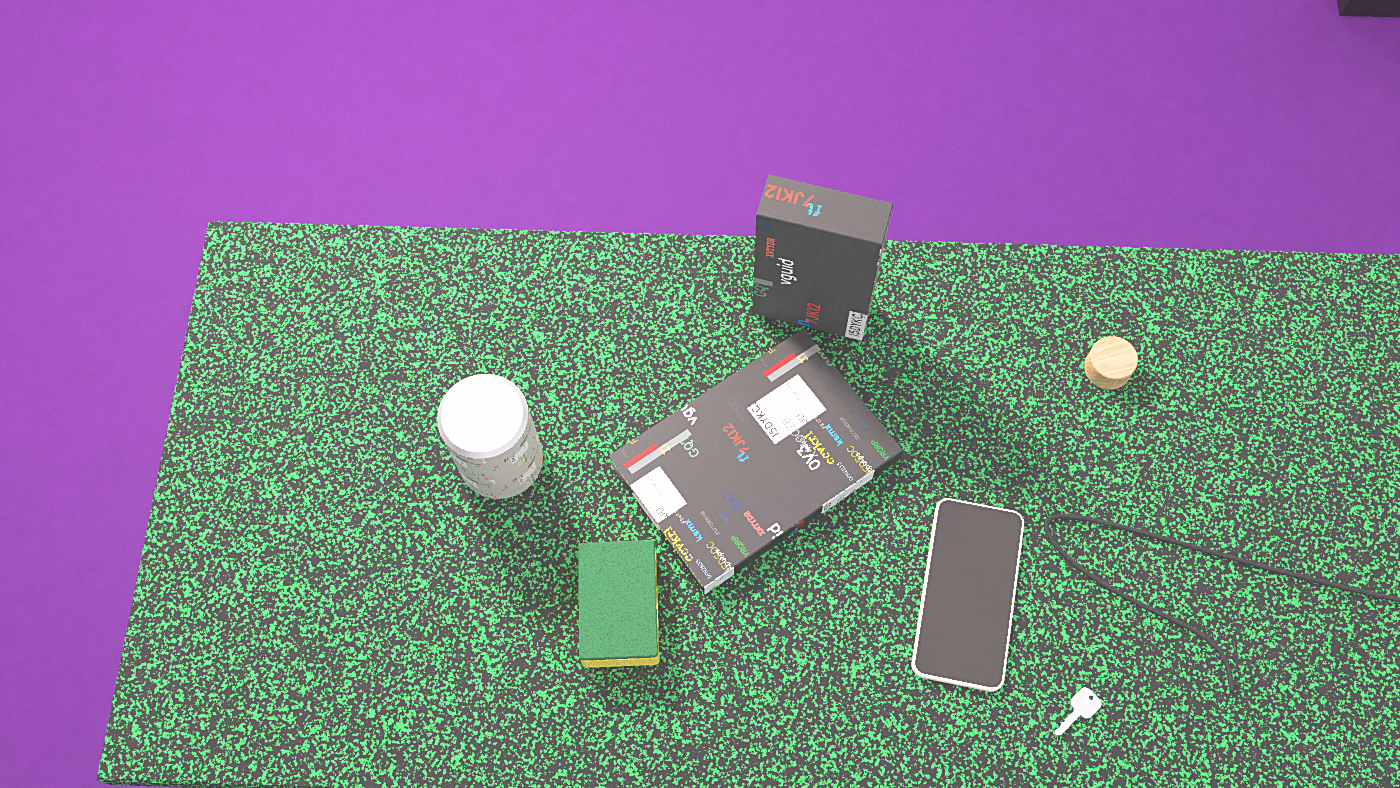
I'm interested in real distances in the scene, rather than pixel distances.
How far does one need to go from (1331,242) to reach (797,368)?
4.047 ft

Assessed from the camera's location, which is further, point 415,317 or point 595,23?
point 595,23

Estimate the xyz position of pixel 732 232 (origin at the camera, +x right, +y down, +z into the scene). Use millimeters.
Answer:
(49, -244, 2130)

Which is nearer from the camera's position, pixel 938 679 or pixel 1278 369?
pixel 938 679

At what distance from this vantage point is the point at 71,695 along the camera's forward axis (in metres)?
1.874

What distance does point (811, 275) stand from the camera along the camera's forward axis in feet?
3.913

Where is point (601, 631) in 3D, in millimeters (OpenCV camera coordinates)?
(-80, 193, 1144)

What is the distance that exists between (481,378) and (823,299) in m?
0.304

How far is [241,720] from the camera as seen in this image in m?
1.156

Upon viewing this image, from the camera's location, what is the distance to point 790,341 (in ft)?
4.120

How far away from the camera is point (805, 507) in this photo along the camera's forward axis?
1.196m

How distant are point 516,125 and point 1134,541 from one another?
1322 millimetres

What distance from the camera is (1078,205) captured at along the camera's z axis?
2.139m

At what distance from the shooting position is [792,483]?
1.204 meters

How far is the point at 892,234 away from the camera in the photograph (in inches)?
83.63

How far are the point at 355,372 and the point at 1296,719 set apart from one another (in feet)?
2.806

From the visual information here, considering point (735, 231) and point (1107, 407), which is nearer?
point (1107, 407)

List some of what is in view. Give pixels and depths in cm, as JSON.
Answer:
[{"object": "phone", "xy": [968, 595], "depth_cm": 117.8}, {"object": "box", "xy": [817, 256], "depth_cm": 116.0}]
